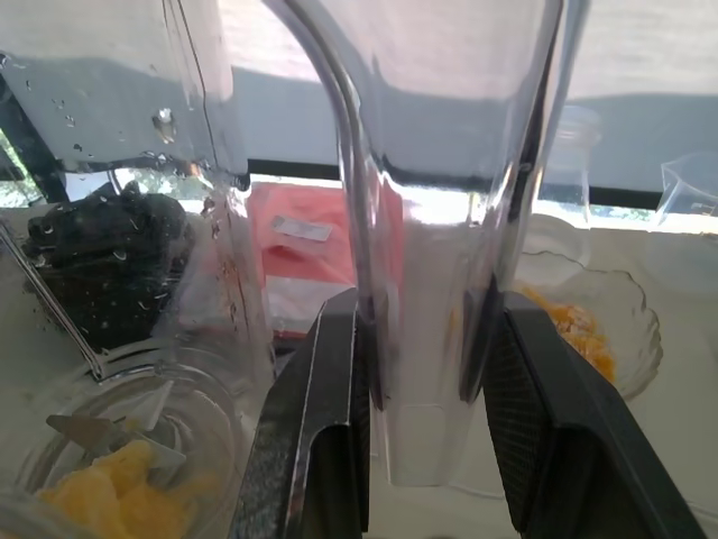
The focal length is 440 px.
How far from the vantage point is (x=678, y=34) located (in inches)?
20.33

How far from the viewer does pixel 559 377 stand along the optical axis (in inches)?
2.51

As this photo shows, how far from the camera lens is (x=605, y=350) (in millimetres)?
345

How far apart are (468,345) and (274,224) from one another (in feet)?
1.180

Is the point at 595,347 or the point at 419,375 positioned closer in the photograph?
the point at 419,375

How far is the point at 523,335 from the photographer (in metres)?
0.071

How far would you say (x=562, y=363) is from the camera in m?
0.066

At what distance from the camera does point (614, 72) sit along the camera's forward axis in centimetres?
54.9

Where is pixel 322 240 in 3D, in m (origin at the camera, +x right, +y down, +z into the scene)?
(-0.029, -0.027, 0.422)

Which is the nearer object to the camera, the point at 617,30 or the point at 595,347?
the point at 595,347

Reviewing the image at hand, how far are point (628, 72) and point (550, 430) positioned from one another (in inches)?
25.20

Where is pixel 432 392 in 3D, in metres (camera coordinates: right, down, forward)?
(0.015, 0.023, 0.083)

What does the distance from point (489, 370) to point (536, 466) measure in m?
0.020

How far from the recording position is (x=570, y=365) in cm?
6.6

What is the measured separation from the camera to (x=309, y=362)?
0.068 metres

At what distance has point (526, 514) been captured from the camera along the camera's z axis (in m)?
0.067

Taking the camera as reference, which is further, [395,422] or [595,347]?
[595,347]

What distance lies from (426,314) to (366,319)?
1.1cm

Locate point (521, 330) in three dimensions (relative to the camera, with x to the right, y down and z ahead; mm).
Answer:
(27, 10, 71)

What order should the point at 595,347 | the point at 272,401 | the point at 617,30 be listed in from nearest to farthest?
1. the point at 272,401
2. the point at 595,347
3. the point at 617,30

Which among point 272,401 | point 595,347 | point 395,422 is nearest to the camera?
point 272,401
